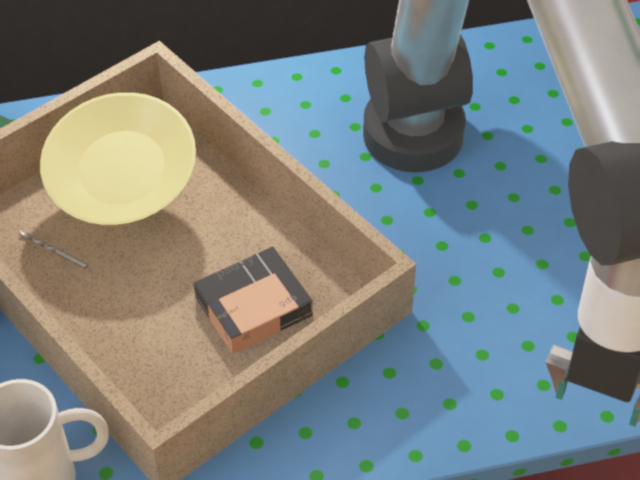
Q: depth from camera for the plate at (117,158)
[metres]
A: 1.32
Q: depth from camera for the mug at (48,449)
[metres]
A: 1.09
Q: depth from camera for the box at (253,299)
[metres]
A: 1.26
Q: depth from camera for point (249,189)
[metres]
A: 1.38
